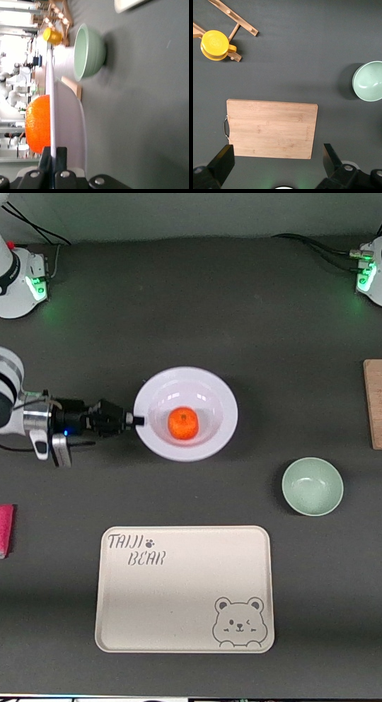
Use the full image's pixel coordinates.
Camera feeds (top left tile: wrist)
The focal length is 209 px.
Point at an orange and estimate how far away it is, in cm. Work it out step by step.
Location: (39, 124)
Endpoints: (37, 97), (37, 153)
Apparent size = 153 − 97 = 56 px
True size ≈ 6.1 cm
Distance = focal length × true size ÷ apparent size = 209 × 6.1 ÷ 56 = 22.8 cm
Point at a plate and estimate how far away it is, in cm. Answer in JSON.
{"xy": [71, 119], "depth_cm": 18.1}
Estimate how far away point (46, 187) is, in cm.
12.6
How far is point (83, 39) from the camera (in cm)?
56.3
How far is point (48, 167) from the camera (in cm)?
13.1
